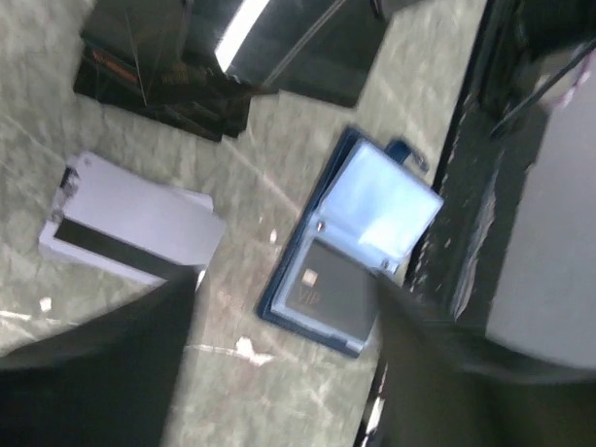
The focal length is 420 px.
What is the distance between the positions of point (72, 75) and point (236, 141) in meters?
0.10

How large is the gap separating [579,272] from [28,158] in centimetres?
57.7

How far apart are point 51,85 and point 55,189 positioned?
0.06 meters

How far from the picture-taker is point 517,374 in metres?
0.06

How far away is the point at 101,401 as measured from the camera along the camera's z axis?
0.271ft

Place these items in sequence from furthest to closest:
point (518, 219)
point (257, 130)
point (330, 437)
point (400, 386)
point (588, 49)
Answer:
1. point (518, 219)
2. point (588, 49)
3. point (330, 437)
4. point (257, 130)
5. point (400, 386)

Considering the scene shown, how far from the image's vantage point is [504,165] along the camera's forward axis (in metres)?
0.41

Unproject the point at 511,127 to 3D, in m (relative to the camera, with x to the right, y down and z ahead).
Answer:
(0.211, -0.094, 0.411)

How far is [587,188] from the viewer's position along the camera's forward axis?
1.656ft

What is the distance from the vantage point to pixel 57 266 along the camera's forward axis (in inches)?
9.07

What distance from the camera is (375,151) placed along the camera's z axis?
0.996ft

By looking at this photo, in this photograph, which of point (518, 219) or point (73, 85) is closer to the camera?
point (73, 85)

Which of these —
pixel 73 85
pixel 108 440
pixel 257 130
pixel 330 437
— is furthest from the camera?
pixel 330 437

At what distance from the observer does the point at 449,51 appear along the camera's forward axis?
36.7cm

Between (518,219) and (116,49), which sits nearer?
(116,49)

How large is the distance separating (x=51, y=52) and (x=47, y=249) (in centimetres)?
10.4

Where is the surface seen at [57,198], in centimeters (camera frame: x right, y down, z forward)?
(-12.7, -1.3, 22.2)

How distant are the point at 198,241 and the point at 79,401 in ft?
0.62

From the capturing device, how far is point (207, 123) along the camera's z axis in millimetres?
257

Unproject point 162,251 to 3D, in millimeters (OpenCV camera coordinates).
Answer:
(-80, 17, 250)

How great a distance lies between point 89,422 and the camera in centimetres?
7.8

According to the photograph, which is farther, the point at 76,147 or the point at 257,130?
the point at 257,130

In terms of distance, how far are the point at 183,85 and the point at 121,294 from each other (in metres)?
0.13
